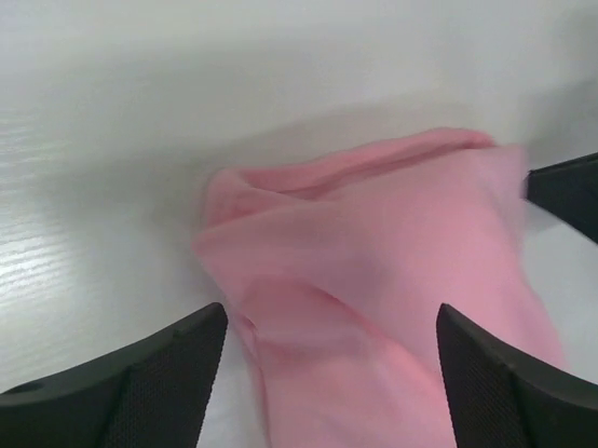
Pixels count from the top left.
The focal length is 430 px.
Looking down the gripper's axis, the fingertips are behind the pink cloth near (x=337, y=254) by 48 millimetres.
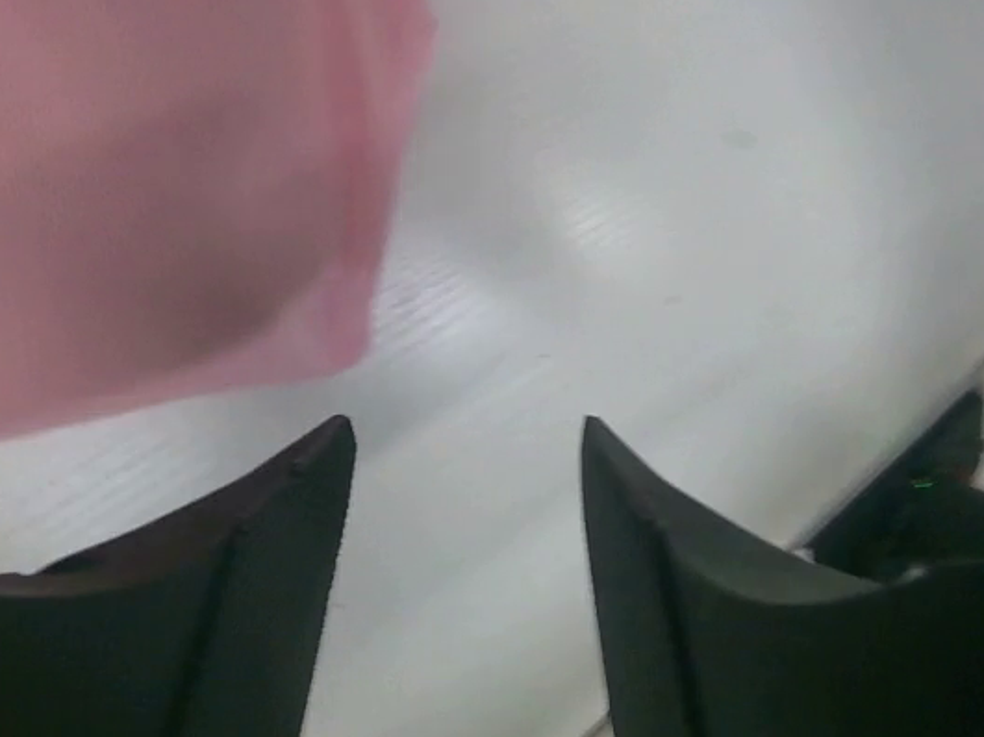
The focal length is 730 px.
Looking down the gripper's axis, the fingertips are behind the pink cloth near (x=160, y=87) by 77 millimetres.
